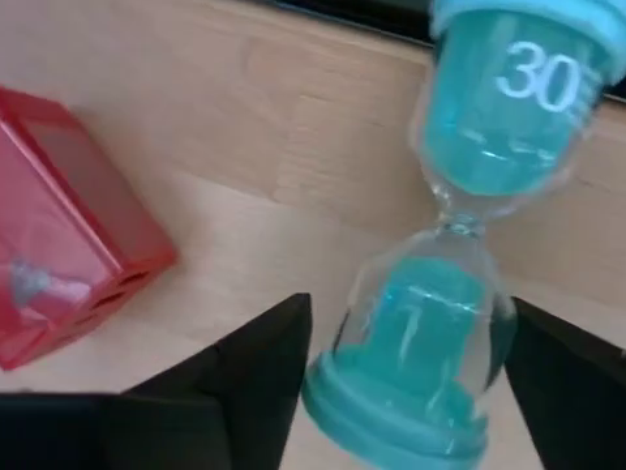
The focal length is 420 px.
### Is the gripper located right or left of the red block at <35, 235> in the camera view?
Right.

### Given that the end cap at <385, 411> won't move, must the red block at <35, 235> go left or right to reach it?
Right.

### Gripper should avoid the red block at <35, 235>. Up or down in the image?
Down.

### Up or down: where is the end cap at <385, 411> in the image relative to the red block at <35, 235>?
Down.

